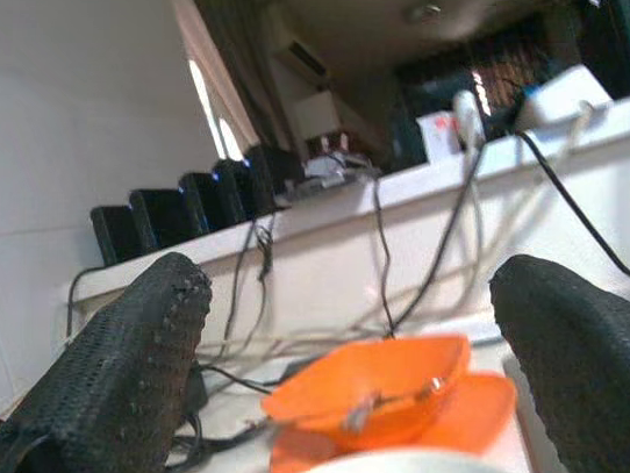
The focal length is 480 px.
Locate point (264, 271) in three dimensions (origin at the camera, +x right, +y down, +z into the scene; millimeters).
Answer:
(-63, 44, 586)

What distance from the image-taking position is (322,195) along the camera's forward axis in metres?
0.581

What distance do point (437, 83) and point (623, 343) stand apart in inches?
23.63

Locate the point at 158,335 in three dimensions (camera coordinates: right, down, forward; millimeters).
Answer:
(-25, 16, 75)

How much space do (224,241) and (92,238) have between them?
33.3cm

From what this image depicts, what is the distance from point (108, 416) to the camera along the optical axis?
61 millimetres

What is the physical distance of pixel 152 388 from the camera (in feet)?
0.237

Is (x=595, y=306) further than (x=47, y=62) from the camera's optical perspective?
No

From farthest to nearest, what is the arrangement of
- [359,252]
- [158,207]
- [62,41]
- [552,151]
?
[62,41]
[158,207]
[359,252]
[552,151]

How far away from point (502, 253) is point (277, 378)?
33.9 centimetres

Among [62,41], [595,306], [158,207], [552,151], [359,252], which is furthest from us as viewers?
[62,41]

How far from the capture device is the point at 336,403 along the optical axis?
18.36 inches

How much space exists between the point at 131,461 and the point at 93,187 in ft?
3.009

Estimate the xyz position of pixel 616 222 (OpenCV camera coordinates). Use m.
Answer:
(0.347, -0.016, 0.538)

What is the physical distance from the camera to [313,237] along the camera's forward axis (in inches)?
25.75

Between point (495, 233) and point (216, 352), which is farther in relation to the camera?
point (216, 352)

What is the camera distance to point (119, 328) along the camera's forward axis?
0.071 metres

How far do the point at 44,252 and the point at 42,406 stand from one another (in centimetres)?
79.7

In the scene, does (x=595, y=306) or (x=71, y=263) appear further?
(x=71, y=263)

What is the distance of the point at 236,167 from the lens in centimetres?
71.8

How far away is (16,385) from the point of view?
64.2cm

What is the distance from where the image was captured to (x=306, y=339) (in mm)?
639

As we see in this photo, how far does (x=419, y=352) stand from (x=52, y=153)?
715 millimetres
